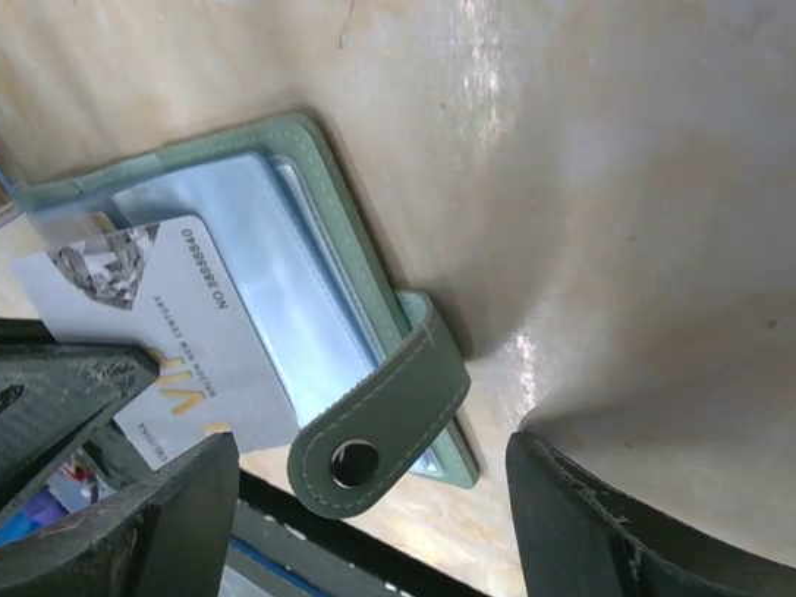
**Question:** Does reaching the open card holder at (267, 279) mean moving the hand left or right?
**Answer:** left

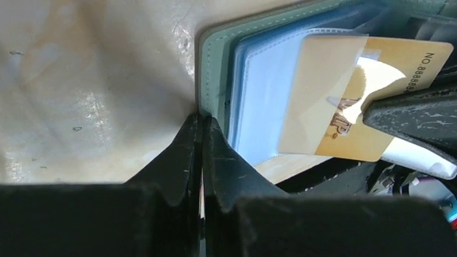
**Question:** Does reaching the pale blue pages at (260, 97) mean moving the hand left or right?
**Answer:** right

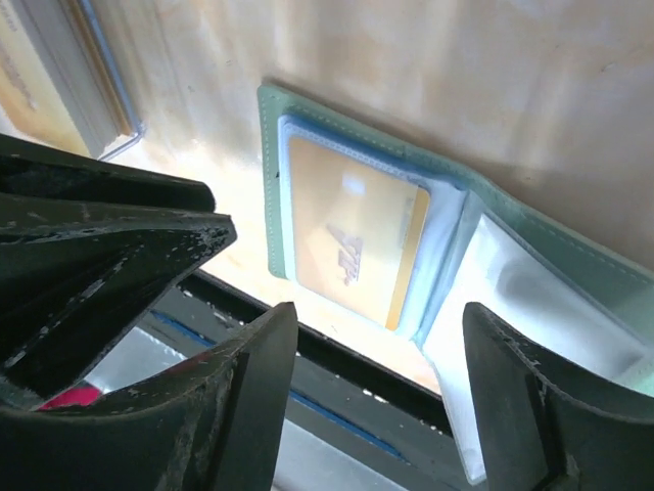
**Question:** Does reaching the card holder at (592, 277) mean moving the hand left or right?
**Answer:** right

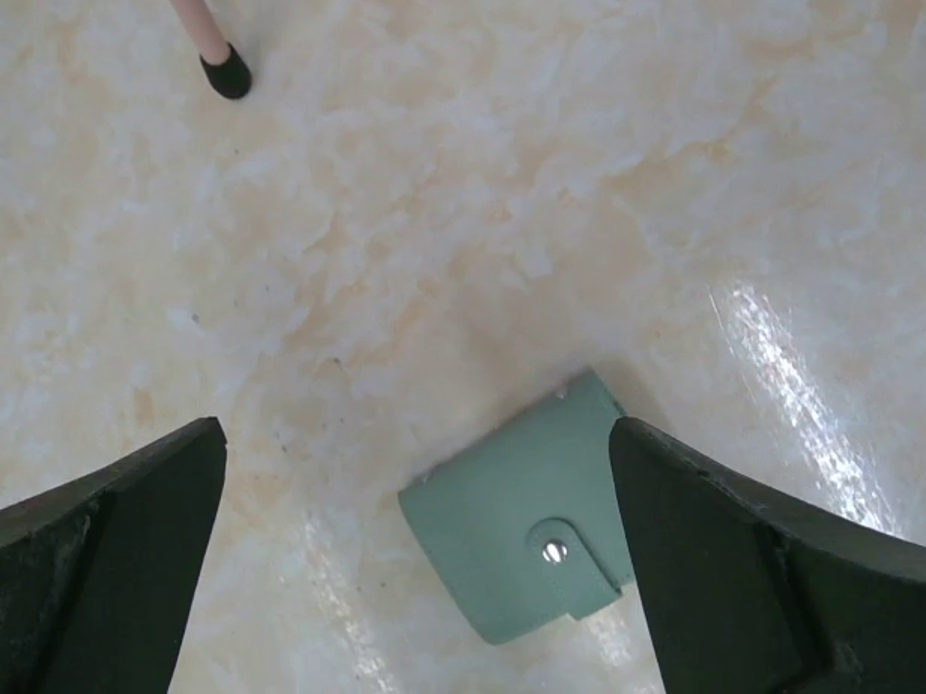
**Question:** Does reaching the card holder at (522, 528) mean moving the hand left or right?
**Answer:** right

